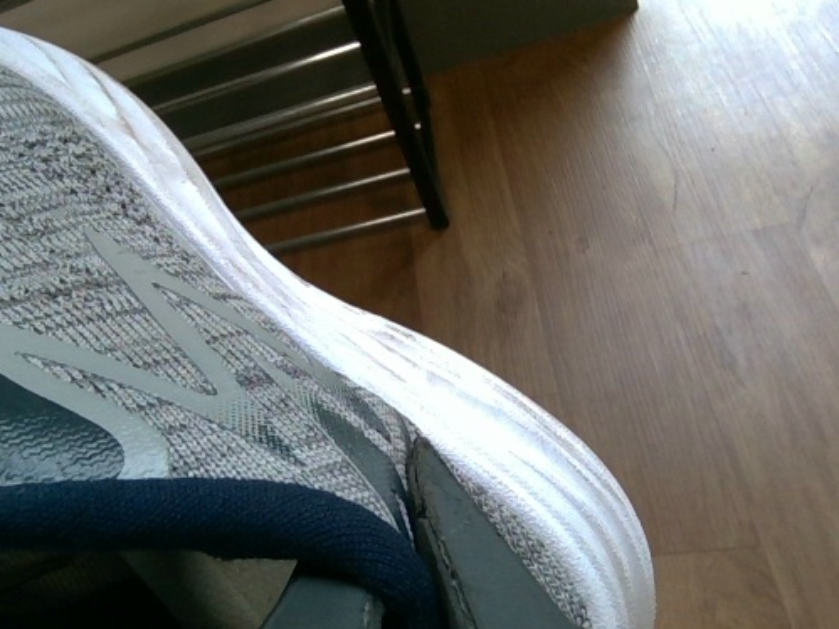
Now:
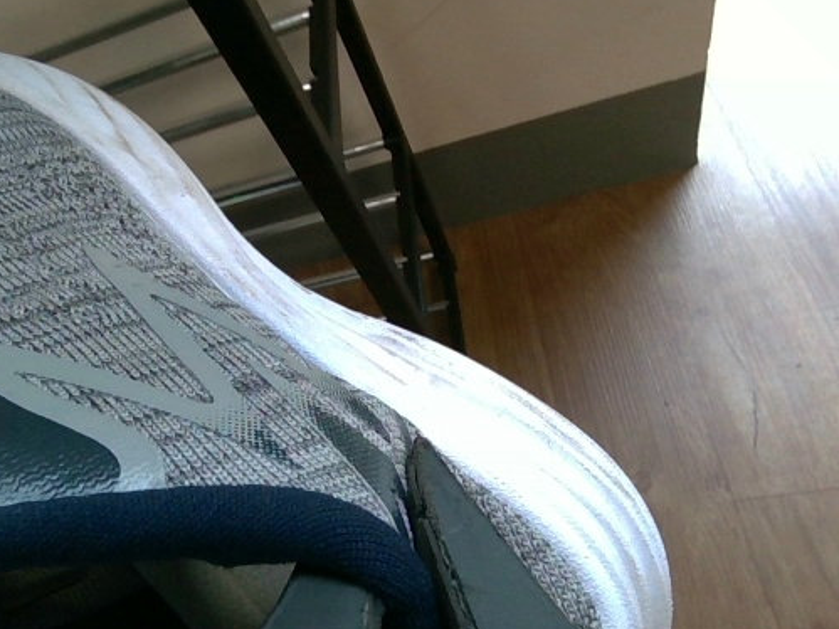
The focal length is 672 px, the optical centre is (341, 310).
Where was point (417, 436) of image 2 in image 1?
on the gripper
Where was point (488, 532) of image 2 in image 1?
on the gripper
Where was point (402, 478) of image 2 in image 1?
on the gripper
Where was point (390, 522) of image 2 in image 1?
on the gripper
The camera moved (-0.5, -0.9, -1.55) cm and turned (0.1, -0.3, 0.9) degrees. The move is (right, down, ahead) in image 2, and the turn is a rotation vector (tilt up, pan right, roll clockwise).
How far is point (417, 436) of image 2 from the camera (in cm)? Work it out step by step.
Match in image 1: it moves with the camera, so can't triangulate
Depth by eye ~ 9.5 cm
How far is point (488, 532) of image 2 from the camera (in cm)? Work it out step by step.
Match in image 1: it moves with the camera, so can't triangulate
Depth by eye ~ 7.6 cm
